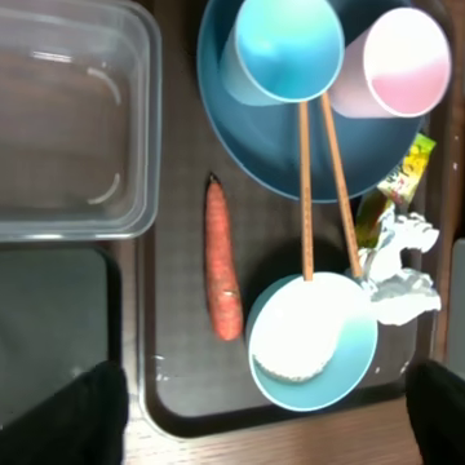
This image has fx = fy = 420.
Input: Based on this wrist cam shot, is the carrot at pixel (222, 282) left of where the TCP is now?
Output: yes
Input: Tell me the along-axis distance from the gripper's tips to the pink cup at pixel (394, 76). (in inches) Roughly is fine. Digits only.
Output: 11
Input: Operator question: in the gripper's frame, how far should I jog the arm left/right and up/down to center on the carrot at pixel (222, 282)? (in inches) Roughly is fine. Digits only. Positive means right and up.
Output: (-1, -4)
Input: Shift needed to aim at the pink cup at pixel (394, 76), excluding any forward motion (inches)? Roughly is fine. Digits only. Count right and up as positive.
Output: (4, 1)
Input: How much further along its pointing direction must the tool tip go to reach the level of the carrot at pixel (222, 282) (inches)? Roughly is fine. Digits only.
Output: 9
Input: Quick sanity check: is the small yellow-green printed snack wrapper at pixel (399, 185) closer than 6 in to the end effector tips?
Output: no
